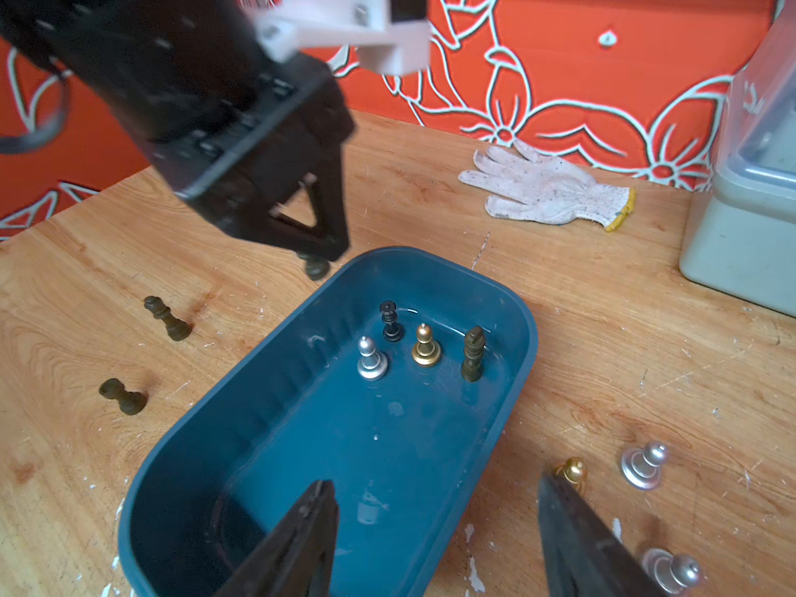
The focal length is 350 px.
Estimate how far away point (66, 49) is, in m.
0.092
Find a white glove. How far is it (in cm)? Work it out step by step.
Pixel: (555, 192)
Endpoints: (475, 165), (618, 226)
Apparent size = sqrt((618 - 475)**2 + (226 - 165)**2) = 155 px
Actual size ~ 20.7 cm
Distance from the camera = focal length * actual size / apparent size = 350 * 20.7 / 155 = 46.7 cm
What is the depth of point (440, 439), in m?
0.258
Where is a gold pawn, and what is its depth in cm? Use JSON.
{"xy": [428, 348], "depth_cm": 29.4}
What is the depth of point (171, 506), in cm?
20.0
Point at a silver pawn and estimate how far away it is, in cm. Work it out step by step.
Pixel: (373, 363)
Endpoints: (373, 339), (373, 379)
Apparent size = 379 - 339 = 40 px
Actual size ~ 3.4 cm
Distance from the camera = focal length * actual size / apparent size = 350 * 3.4 / 40 = 29.8 cm
